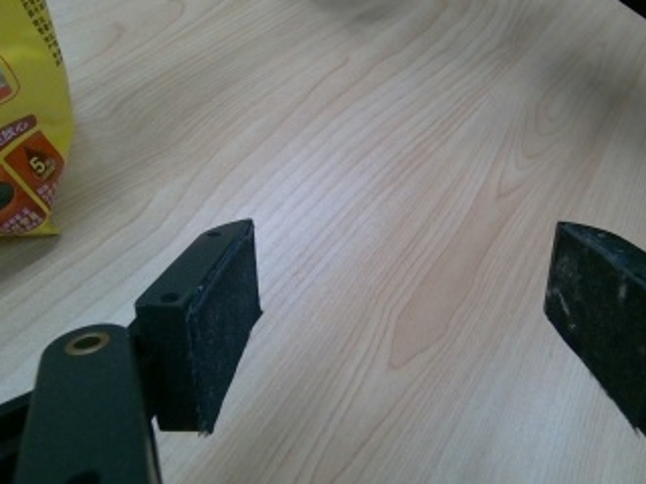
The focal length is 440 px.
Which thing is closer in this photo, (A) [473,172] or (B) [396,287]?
(B) [396,287]

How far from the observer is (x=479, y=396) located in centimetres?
19.0

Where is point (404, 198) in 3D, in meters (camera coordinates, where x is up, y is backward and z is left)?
(0.023, -0.235, -0.045)

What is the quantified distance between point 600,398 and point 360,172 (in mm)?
166

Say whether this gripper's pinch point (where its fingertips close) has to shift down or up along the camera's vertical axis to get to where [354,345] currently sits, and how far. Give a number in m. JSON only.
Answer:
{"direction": "down", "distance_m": 0.043}

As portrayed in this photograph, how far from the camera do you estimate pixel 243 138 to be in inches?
9.05

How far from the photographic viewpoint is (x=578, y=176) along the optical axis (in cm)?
27.9

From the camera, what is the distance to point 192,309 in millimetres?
73

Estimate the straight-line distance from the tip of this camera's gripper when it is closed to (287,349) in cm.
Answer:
9.0

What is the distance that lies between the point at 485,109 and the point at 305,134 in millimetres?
132

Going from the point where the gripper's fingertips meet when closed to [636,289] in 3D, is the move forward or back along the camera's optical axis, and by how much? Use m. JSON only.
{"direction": "back", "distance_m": 0.041}

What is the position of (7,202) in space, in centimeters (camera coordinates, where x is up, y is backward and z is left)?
(1.4, -15.9, 10.8)

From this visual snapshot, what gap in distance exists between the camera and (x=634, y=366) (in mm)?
70

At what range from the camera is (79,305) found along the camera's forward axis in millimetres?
173

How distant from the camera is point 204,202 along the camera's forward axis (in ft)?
0.677

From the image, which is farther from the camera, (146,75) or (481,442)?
(146,75)

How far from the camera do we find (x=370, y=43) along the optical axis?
293 mm

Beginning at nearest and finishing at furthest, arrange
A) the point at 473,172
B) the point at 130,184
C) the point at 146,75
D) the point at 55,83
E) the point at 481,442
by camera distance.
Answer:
the point at 55,83 < the point at 481,442 < the point at 130,184 < the point at 146,75 < the point at 473,172

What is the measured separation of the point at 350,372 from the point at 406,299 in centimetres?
4.5

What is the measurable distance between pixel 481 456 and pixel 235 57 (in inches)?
9.52

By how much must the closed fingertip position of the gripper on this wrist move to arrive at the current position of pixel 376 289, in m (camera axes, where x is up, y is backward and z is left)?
(-0.020, -0.094, -0.006)

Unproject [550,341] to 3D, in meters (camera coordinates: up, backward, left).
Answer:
(-0.051, -0.212, -0.115)

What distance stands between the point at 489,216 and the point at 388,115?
8.5 cm

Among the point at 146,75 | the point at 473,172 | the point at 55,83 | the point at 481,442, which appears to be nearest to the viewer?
the point at 55,83

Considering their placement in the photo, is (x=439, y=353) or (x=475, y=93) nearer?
(x=439, y=353)

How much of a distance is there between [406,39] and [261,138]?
0.147m

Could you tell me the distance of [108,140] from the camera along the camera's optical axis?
0.211 metres
